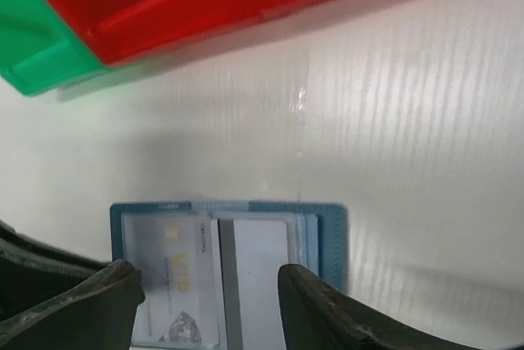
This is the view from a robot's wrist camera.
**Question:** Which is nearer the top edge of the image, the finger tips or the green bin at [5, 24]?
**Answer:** the green bin at [5, 24]

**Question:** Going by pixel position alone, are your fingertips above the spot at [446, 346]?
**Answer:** yes

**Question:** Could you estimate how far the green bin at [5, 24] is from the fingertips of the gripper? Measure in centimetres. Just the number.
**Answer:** 29.0

